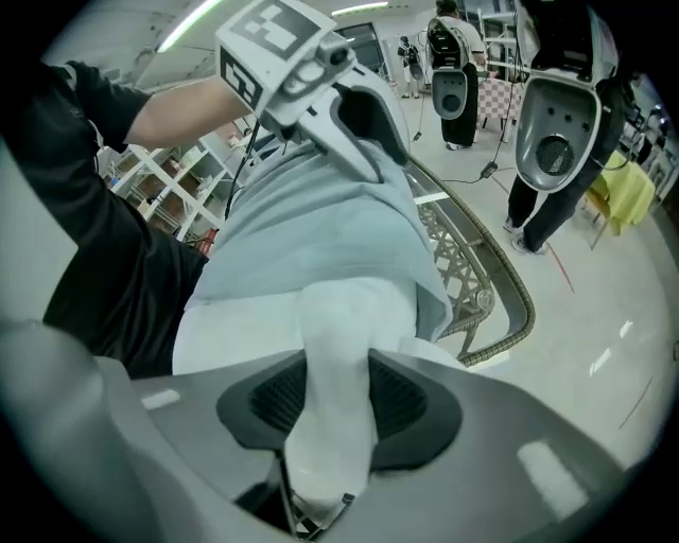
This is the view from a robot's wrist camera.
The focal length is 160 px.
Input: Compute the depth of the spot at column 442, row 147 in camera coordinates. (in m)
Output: Approx. 1.350 meters
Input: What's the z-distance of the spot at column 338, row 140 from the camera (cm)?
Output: Approx. 11.8 centimeters
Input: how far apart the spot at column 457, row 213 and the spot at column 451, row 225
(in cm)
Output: Approx. 3.1 centimeters
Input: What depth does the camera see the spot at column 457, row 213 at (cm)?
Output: Approx. 26.0 centimeters
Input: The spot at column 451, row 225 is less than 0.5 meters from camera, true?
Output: Yep
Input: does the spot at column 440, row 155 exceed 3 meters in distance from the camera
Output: Nope
